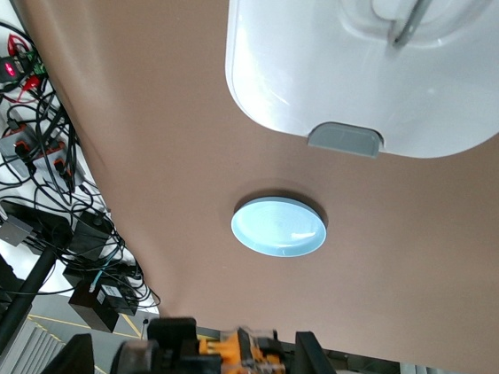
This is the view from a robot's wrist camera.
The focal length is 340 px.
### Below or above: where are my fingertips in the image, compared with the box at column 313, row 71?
below

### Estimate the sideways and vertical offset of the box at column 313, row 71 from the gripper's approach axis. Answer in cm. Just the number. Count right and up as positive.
[8.9, 16.0]

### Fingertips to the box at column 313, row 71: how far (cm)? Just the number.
22.3

